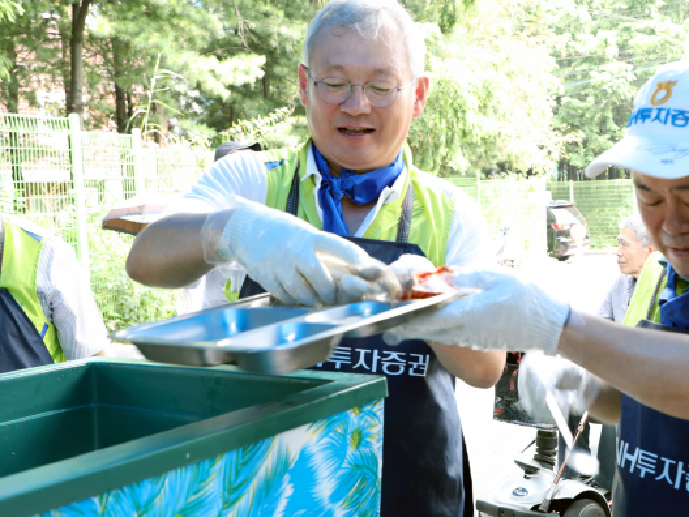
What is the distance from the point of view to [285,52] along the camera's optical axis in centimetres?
1470

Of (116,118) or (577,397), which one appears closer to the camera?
(577,397)

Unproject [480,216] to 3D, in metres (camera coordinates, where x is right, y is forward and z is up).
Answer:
(0.33, 1.95, 0.10)

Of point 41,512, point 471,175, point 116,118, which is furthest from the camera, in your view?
point 471,175

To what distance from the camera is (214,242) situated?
155 centimetres

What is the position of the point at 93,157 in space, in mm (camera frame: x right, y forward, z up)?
(-2427, 7721, 977)

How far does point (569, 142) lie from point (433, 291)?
2978 cm

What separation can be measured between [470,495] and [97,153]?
6633 millimetres

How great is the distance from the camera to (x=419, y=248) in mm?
1826

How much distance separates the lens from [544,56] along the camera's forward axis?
2029cm

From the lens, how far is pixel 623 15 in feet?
90.9

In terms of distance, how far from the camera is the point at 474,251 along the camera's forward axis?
1.84 metres

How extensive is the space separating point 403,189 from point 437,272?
0.47m

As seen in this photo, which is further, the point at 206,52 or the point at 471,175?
the point at 471,175

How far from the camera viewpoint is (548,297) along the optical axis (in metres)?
1.38

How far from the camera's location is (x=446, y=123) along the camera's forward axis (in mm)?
16113

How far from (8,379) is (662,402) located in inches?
43.2

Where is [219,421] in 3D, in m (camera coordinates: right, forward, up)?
(-0.16, 1.06, -0.21)

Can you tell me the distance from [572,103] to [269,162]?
1095 inches

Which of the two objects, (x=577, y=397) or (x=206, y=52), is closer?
(x=577, y=397)

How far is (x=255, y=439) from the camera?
1.05 m

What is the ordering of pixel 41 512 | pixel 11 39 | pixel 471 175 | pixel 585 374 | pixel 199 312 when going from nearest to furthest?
pixel 41 512
pixel 199 312
pixel 585 374
pixel 11 39
pixel 471 175

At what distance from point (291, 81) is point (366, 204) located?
13.5 m
